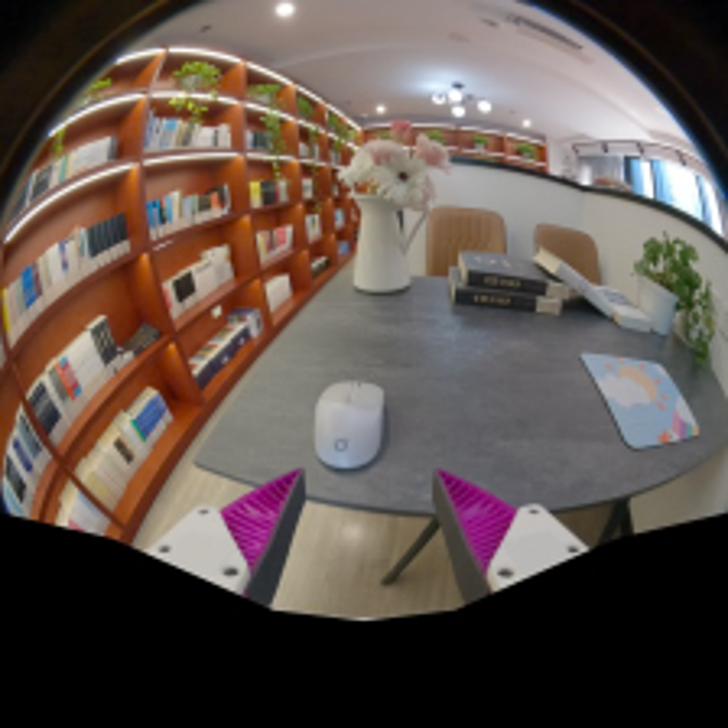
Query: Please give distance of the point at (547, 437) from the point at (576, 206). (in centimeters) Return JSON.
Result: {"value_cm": 165.0}
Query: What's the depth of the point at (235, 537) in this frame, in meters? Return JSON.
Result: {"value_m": 0.081}
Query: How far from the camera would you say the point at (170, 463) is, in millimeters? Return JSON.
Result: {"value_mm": 1040}
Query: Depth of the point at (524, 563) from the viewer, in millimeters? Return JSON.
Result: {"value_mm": 59}
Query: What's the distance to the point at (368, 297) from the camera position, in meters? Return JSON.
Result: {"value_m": 0.573}
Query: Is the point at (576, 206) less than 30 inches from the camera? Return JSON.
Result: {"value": false}
